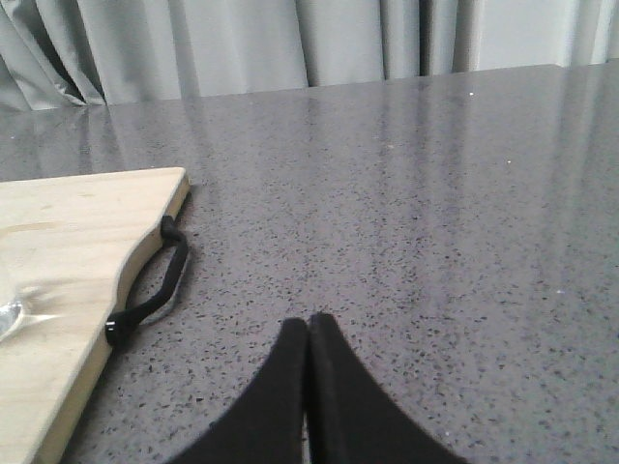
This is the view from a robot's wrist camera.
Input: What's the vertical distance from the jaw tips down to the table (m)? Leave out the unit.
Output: 0.069
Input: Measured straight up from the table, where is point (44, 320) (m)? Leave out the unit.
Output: 0.019
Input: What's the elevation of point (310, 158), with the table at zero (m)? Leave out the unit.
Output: 0.000
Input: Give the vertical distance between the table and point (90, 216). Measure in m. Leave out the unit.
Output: 0.018
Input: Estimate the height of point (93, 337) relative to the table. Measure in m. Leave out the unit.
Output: 0.018
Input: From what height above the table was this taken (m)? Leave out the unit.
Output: 0.153
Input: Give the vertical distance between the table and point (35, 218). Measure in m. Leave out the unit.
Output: 0.017
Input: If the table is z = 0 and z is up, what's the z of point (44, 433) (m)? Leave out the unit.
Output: 0.019
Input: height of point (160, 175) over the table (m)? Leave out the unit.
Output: 0.018
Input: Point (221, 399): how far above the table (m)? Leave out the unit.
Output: 0.000
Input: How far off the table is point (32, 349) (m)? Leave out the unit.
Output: 0.019
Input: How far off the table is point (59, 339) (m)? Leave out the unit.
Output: 0.019
